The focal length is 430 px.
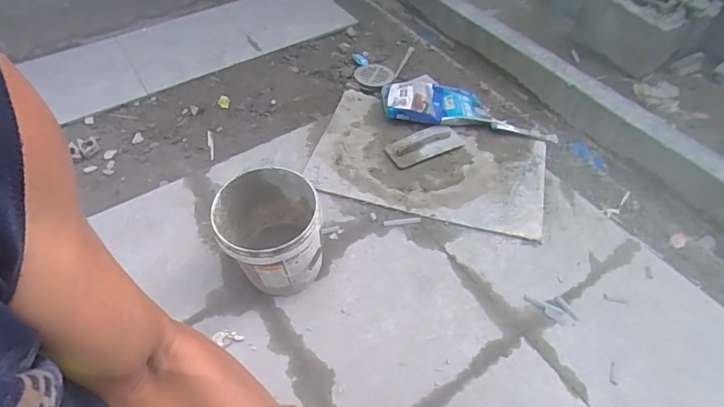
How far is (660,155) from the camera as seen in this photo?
1.696 meters

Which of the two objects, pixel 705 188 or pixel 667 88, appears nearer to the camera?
pixel 705 188

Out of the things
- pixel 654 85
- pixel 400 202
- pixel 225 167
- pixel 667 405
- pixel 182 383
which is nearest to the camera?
pixel 182 383

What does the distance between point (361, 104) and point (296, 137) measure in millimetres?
312

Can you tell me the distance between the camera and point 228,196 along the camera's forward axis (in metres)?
1.369

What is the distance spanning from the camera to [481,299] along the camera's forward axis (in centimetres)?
132.5

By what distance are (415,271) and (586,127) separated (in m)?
1.063

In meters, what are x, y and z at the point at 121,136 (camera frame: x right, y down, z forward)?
(-1.048, -0.293, 1.863)

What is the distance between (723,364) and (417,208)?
0.970 m

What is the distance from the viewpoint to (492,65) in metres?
2.093

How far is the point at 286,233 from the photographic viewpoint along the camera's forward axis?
4.717 ft

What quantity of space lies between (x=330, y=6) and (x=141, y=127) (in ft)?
3.662

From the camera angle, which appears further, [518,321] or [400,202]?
[400,202]

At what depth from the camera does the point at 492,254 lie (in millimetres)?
1425

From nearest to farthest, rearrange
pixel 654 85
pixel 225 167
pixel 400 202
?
1. pixel 400 202
2. pixel 225 167
3. pixel 654 85

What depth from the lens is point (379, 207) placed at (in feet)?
5.002

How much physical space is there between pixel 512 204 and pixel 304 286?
2.520 feet

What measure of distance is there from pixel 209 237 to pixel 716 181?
6.104 ft

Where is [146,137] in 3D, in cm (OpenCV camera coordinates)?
(-93.1, -28.7, 185.3)

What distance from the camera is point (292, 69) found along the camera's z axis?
6.825ft

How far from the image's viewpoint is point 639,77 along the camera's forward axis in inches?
80.15

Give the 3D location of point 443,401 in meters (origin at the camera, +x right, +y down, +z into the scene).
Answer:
(0.218, 0.530, 1.144)

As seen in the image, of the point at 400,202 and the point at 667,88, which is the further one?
the point at 667,88
